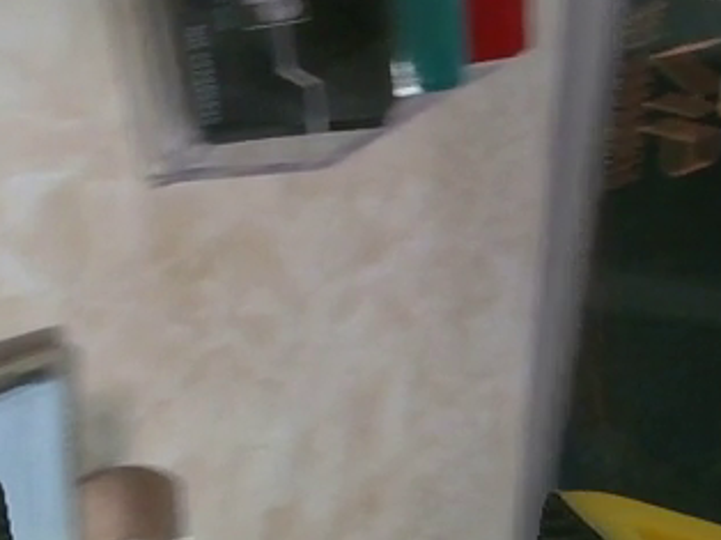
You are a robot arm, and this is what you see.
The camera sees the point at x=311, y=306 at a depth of 0.340 metres.
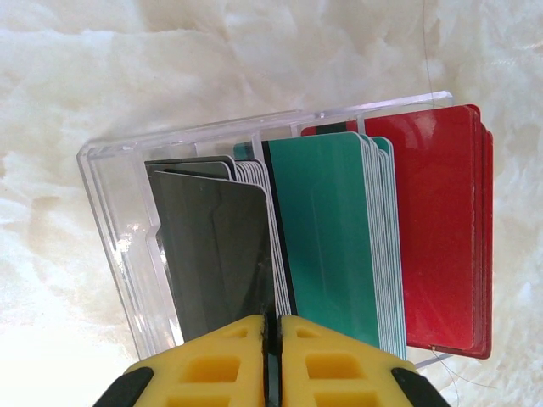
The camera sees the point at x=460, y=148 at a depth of 0.099 metres.
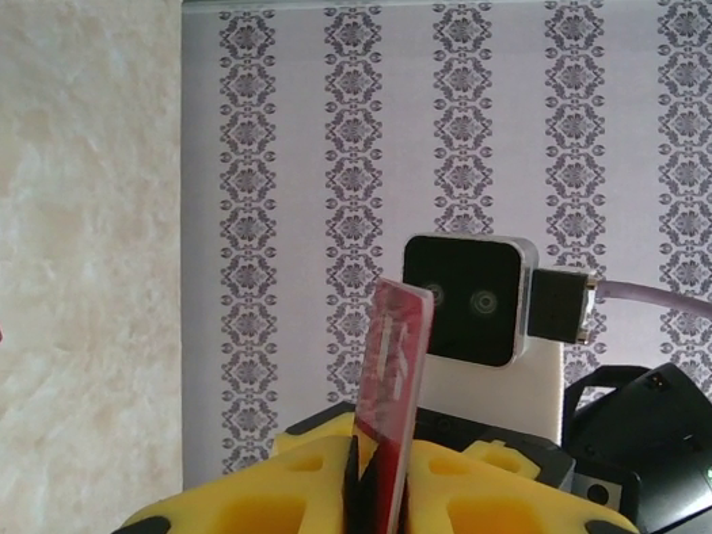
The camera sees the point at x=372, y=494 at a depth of 0.078 metres.
